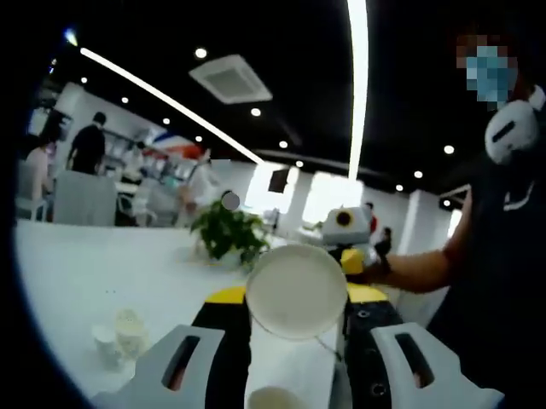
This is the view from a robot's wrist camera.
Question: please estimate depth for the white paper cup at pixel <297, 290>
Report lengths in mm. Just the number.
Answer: 92

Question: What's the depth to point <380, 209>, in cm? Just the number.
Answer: 492.2

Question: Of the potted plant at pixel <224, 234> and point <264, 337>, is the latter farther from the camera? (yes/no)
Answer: no

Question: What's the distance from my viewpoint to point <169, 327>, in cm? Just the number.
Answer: 29.8

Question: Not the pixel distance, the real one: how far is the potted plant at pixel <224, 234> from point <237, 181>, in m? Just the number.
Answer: 5.646

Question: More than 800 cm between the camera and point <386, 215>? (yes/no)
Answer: no

